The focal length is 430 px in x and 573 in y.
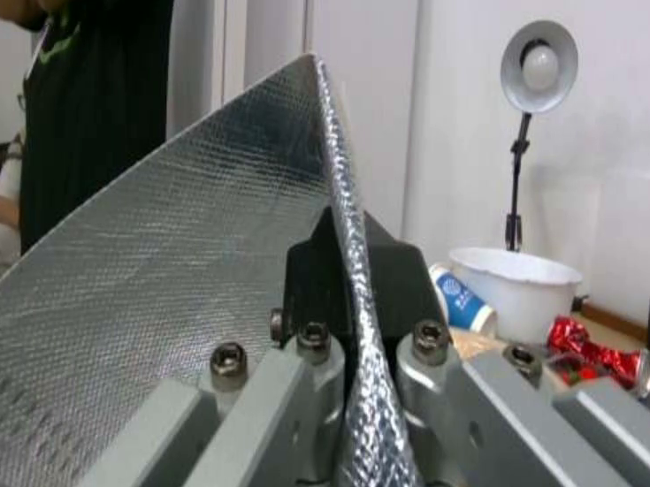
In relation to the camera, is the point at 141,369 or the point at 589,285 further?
the point at 589,285

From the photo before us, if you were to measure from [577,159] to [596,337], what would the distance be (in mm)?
323

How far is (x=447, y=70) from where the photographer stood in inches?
53.59

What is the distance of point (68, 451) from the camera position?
0.595ft

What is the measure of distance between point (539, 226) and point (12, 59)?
123.91 inches

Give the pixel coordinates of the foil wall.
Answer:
(175, 250)

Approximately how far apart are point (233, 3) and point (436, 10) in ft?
2.195

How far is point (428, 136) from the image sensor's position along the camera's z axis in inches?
57.39

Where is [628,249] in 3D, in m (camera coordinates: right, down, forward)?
(0.587, 0.008, 0.851)

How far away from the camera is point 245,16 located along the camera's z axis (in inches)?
46.62

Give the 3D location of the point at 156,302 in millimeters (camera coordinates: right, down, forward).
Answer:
(-75, 20, 188)

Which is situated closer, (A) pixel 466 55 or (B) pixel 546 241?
(B) pixel 546 241

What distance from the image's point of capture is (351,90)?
1.398 meters

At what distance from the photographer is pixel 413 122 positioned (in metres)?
1.533

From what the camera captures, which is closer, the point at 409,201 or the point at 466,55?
the point at 466,55

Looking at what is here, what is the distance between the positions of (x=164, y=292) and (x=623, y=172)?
0.980m

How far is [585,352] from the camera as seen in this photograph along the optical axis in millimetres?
634

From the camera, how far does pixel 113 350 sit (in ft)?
0.609
